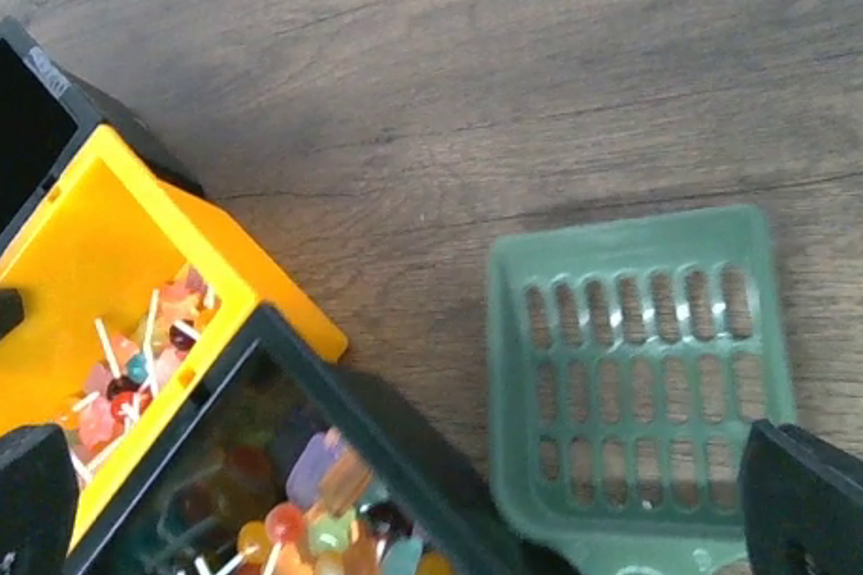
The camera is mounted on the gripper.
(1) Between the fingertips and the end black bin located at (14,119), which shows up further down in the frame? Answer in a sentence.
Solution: In the frame, the fingertips appear further down.
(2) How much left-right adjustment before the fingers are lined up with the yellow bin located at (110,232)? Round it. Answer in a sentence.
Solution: To line the gripper up with the yellow bin located at (110,232), it needs to move 12 cm left.
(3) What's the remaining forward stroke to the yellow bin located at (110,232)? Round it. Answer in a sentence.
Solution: Only counting the approach direction, the yellow bin located at (110,232) is forward of the fingertip plane by 20 cm.
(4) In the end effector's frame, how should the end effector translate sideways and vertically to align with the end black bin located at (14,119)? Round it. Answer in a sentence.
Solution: To line the gripper up with the end black bin located at (14,119) in its own frame, it should move 20 cm left and 5 cm down.
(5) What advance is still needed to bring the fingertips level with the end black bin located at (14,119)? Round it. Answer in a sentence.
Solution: Along the tool axis, the end black bin located at (14,119) sits beyond the tool tip by 28 cm.
